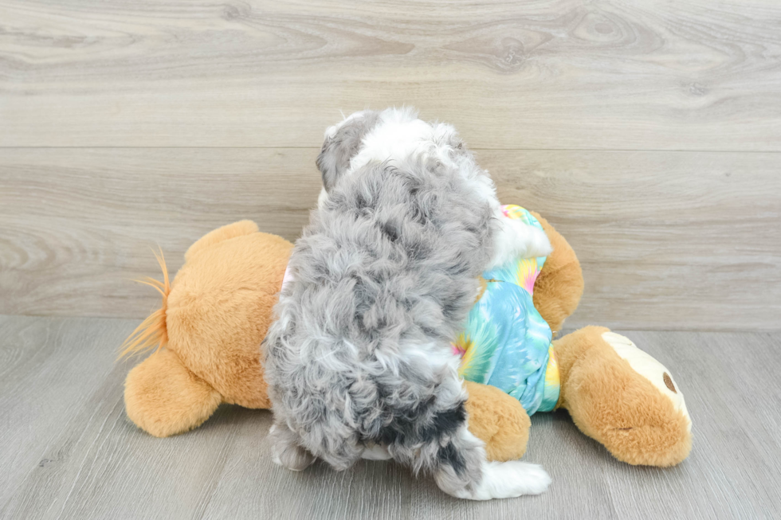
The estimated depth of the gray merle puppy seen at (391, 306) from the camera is 50 cm.
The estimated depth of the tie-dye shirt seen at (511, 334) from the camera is 59 cm.
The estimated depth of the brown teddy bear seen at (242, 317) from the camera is 61 cm.
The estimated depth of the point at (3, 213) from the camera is 79 cm.
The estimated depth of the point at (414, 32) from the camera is 69 cm.
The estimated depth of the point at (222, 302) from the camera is 61 cm.
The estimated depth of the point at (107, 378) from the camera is 72 cm.
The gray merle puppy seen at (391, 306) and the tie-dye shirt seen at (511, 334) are 13 cm apart.
